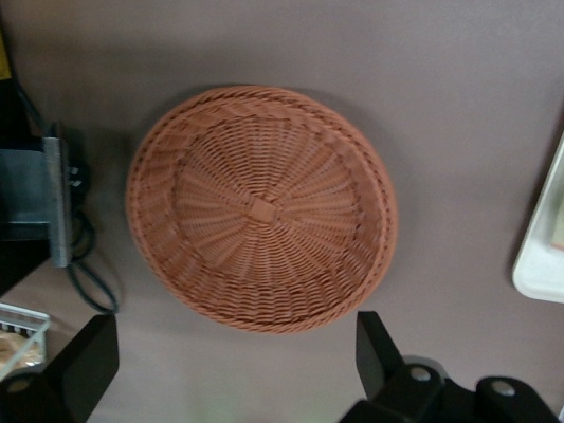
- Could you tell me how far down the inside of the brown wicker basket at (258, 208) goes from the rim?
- 45 mm
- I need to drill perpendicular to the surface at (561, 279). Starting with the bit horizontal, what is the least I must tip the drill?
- 88°
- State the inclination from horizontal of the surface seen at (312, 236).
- 0°
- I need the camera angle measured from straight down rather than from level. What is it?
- 28°
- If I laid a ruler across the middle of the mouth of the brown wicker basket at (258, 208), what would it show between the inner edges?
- 272 mm
